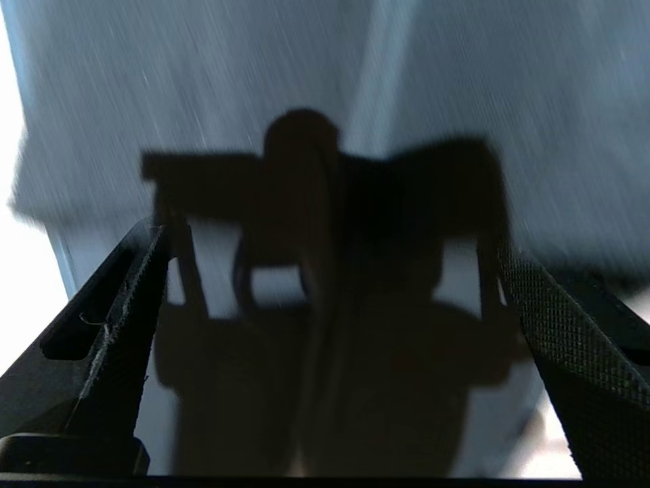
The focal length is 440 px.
What is the direct line distance between the spot at (604, 150) and the spot at (147, 51)? Answer in mm. 143 mm.
What depth does the camera see the spot at (526, 432) at? Answer in mm. 173 mm.
what depth is the spot at (458, 453) at
Answer in mm. 162 mm.
